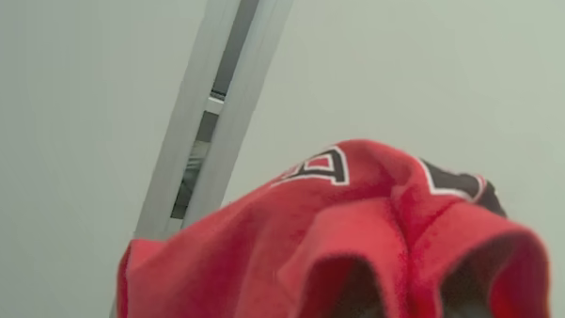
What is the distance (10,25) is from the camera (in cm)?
53.3

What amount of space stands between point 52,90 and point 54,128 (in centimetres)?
4.1

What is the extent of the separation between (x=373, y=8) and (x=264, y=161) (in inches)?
9.80

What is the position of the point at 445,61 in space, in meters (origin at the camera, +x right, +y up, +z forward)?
(0.237, 0.145, 0.654)

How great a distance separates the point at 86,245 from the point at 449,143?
1.676 ft

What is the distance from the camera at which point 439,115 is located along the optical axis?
67.4cm

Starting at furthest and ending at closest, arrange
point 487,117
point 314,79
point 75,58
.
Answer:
point 487,117 > point 314,79 > point 75,58

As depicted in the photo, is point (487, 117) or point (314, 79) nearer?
point (314, 79)

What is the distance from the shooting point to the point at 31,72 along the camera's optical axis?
551 mm

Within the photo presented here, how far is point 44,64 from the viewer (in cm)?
55.2

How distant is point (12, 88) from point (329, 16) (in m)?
0.356

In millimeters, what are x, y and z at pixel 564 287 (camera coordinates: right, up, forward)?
(561, -260, 821)

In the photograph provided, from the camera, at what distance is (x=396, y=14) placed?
2.029 ft

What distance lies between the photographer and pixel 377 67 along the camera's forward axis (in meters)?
0.634

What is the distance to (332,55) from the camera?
0.616 m

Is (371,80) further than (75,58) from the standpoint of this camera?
Yes

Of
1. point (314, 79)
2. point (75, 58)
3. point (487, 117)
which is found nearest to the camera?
point (75, 58)

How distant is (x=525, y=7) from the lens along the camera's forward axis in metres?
0.661

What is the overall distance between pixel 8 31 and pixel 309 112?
1.072 feet

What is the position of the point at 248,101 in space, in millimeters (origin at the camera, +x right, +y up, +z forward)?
(-39, 72, 612)

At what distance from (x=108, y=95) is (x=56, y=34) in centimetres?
7.7

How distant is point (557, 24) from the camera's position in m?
0.684
